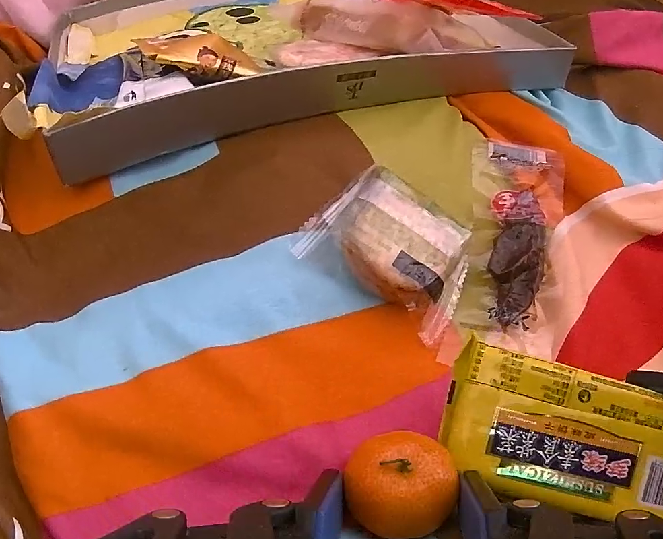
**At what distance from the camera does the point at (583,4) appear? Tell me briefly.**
14.5 inches from the camera.

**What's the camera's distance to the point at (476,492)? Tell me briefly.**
Depth: 4.4 inches.

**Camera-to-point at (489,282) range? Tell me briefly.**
Looks like 9.0 inches.

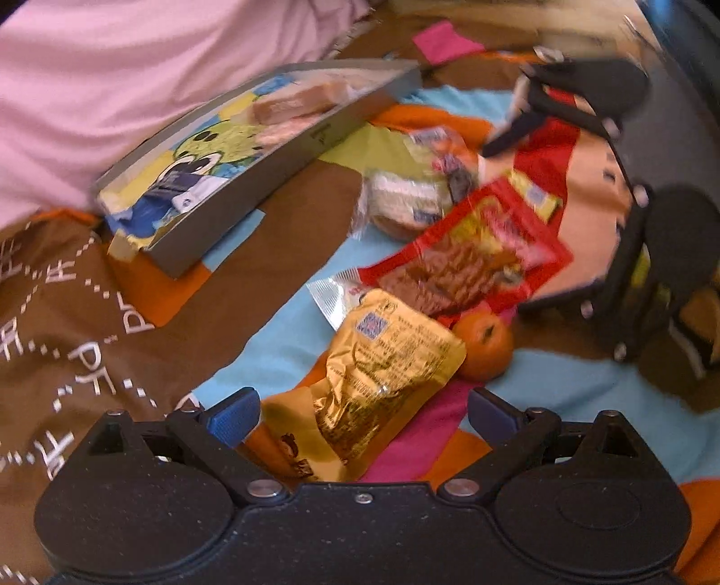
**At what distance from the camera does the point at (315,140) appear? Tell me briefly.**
10.0 inches from the camera.

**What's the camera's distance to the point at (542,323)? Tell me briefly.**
Depth: 6.9 inches.

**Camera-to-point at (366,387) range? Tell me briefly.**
Looks like 6.0 inches.

